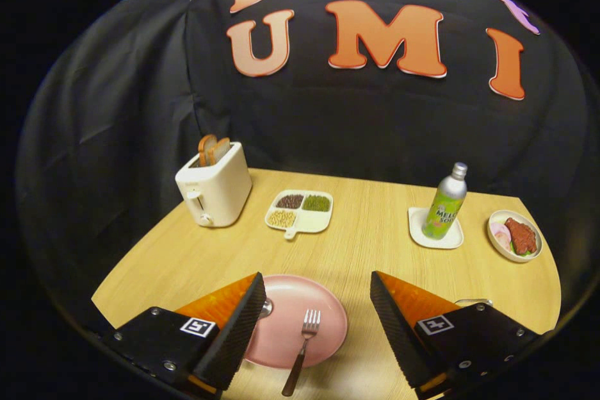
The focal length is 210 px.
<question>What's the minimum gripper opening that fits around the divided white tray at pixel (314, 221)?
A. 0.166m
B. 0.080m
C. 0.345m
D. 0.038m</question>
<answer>A. 0.166m</answer>
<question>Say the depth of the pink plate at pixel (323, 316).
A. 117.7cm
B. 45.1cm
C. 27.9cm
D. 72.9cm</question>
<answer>C. 27.9cm</answer>
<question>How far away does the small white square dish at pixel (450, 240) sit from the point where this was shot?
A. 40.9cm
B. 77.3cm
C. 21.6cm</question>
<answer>A. 40.9cm</answer>
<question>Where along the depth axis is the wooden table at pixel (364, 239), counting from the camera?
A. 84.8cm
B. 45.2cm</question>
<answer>B. 45.2cm</answer>
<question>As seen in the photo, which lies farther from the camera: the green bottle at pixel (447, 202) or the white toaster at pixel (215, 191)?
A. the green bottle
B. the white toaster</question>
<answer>B. the white toaster</answer>
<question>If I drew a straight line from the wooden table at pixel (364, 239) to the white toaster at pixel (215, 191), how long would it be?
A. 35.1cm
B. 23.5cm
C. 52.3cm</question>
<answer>A. 35.1cm</answer>
